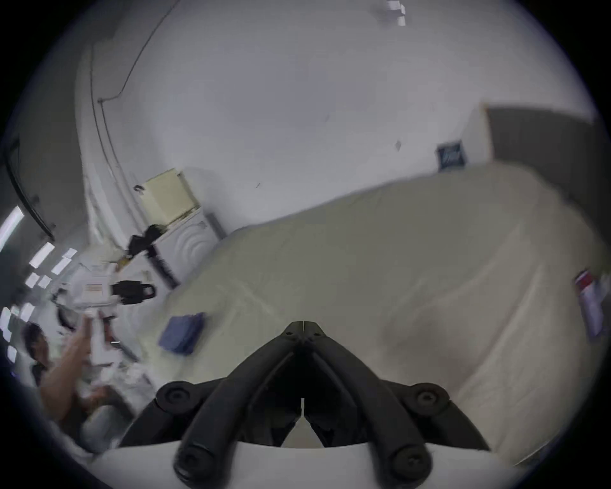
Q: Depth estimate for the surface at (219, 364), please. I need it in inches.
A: ~14.1 inches
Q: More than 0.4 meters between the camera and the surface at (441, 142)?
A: yes
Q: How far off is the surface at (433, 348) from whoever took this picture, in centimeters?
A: ~21.3 centimeters
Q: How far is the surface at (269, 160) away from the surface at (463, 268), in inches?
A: ~47.4 inches
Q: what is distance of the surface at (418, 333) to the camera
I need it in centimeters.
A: ~24.9 centimeters
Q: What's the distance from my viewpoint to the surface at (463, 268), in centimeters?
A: ~29.0 centimeters
